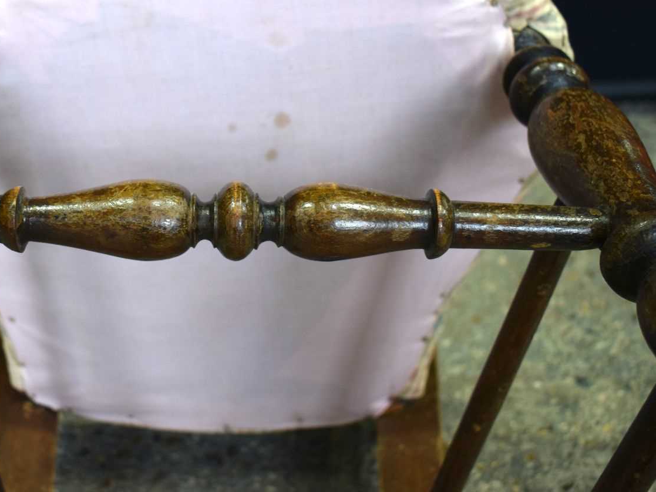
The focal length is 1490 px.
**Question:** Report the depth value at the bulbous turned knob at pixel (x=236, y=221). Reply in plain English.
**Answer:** The bulbous turned knob at pixel (x=236, y=221) sits about 762 millimetres away.

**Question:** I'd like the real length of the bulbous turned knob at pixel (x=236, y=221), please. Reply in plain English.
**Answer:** around 40 millimetres

